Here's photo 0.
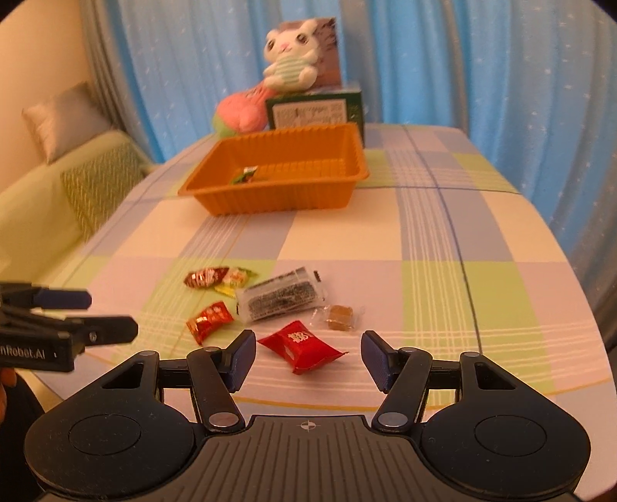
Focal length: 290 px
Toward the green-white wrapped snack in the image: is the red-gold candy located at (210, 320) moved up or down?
Up.

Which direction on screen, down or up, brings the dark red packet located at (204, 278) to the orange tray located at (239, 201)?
Up.

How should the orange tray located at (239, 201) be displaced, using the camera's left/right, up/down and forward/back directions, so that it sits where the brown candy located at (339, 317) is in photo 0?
0.127m right, 0.139m down, 0.145m back.

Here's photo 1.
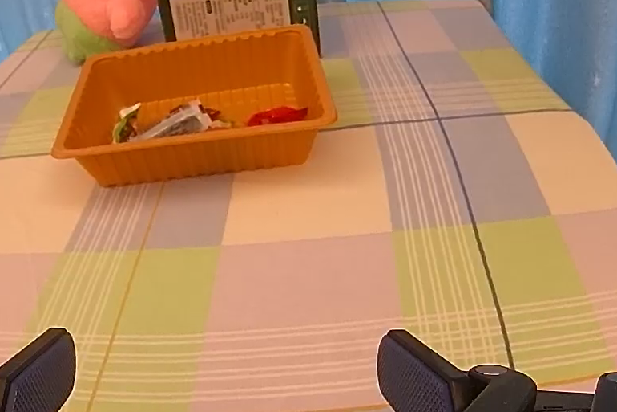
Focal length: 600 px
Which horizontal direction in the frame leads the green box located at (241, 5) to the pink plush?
Left.

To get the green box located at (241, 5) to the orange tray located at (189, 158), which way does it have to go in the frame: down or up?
Down.

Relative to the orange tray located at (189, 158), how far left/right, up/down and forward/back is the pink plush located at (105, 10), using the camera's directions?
0.135m left, 0.226m up, 0.236m forward.

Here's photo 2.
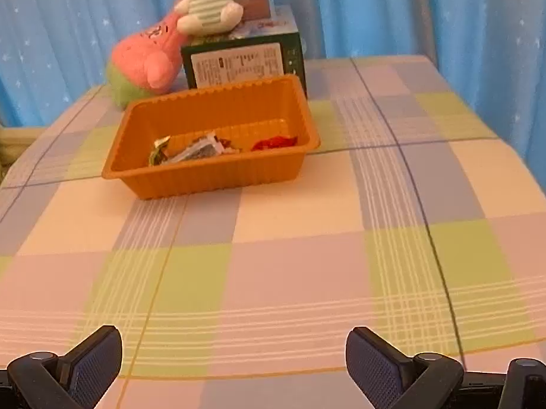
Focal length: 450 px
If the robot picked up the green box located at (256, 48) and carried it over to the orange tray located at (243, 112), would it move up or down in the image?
Down.

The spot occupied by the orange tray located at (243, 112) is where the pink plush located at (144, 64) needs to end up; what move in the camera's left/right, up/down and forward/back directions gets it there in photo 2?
0.180m right, 0.123m down, 0.098m back.

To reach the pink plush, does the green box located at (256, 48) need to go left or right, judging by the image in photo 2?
Left.

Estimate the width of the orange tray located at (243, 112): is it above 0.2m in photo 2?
Yes.

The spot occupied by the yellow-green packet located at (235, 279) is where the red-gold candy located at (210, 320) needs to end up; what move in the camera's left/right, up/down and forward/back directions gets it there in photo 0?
0.014m right, 0.037m up, 0.046m forward.

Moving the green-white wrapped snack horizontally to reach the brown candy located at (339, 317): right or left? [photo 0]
Right.

